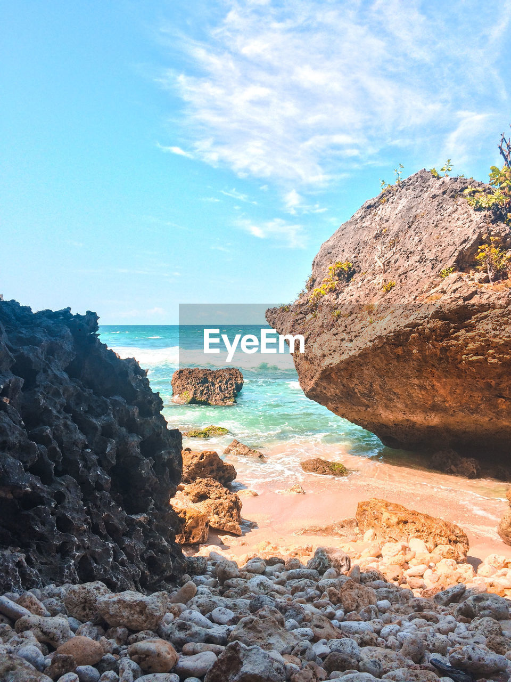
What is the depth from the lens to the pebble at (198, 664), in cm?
253.1
